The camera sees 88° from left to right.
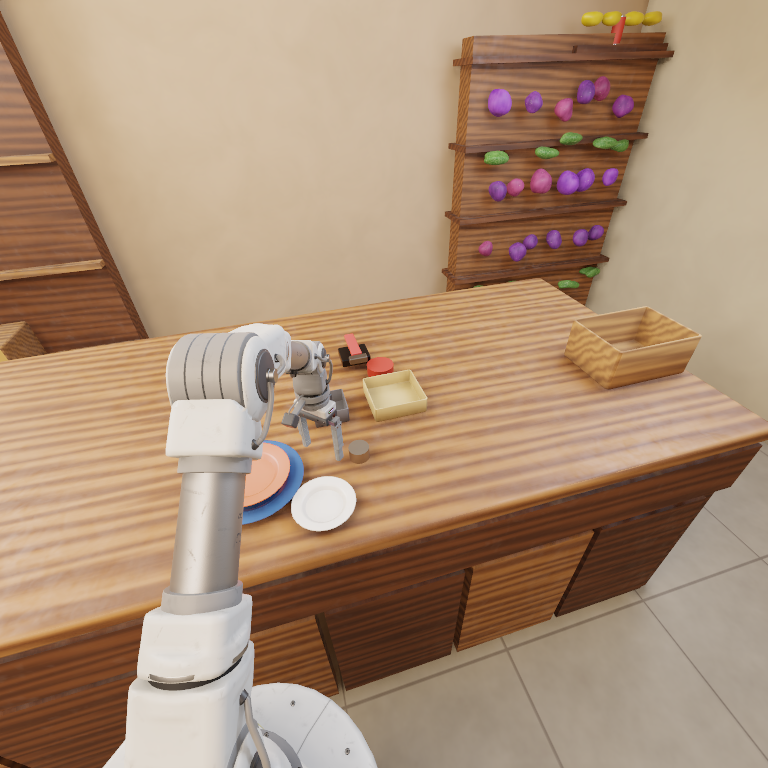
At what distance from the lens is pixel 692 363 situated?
2.509 m

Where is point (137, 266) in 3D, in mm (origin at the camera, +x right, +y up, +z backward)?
(-1509, 719, -2408)

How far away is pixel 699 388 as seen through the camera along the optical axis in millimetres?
1216

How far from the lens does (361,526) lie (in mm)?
875

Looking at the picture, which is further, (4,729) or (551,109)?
(551,109)

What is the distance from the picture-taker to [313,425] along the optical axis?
3.752 ft

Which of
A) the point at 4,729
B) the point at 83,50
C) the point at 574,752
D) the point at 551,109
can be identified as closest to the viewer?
the point at 4,729

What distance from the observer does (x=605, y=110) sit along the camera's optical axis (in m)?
2.410

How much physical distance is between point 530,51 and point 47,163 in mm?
2506

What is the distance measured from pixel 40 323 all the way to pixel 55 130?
1.010 meters

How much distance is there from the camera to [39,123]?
1.771m

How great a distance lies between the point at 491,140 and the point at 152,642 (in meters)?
2.730

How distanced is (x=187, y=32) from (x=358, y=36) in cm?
84.1

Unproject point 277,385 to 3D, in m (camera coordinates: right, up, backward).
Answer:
(-0.353, -0.005, -1.305)

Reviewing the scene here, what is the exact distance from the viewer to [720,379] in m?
2.360

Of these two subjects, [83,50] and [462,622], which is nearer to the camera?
[462,622]

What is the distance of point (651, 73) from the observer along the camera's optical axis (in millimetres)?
2359

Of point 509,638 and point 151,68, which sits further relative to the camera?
point 151,68

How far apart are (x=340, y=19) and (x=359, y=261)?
1258 mm

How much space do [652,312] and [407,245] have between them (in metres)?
1.798

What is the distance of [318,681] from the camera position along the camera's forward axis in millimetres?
1180

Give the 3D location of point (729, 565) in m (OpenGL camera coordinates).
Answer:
(1.455, -0.764, -1.656)

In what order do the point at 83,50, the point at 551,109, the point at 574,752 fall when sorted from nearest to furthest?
the point at 574,752
the point at 83,50
the point at 551,109
